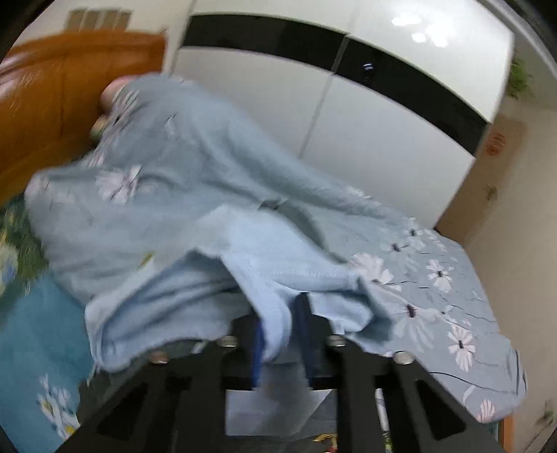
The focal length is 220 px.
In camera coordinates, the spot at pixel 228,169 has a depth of 65.2cm.
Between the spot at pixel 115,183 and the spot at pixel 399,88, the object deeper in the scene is the spot at pixel 399,88.
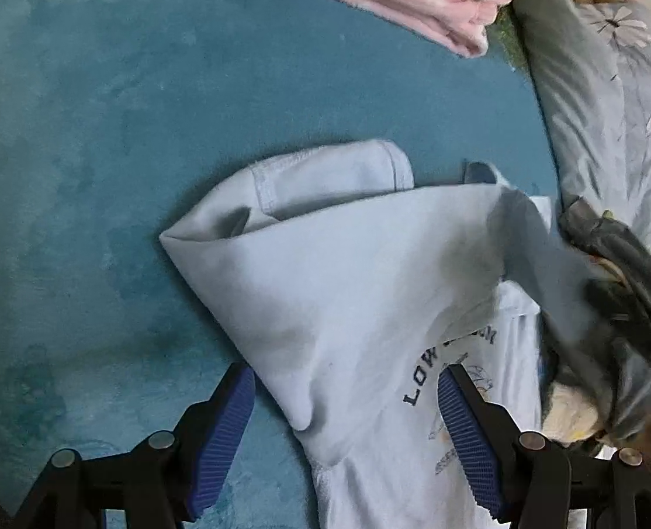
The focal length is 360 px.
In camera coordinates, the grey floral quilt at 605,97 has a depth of 42.2cm.
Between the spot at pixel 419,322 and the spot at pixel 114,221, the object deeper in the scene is the spot at pixel 419,322.
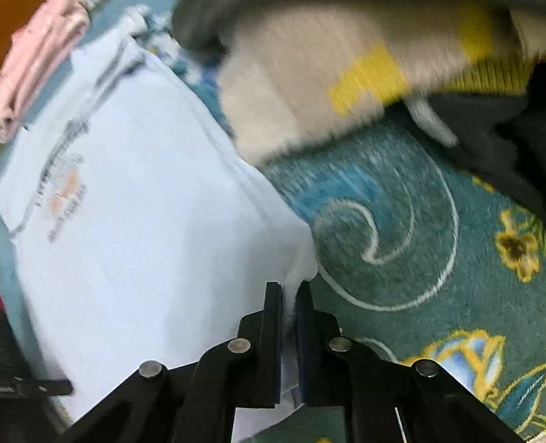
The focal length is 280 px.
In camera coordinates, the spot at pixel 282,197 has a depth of 16.7cm.
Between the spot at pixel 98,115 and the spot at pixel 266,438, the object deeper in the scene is the spot at pixel 98,115.
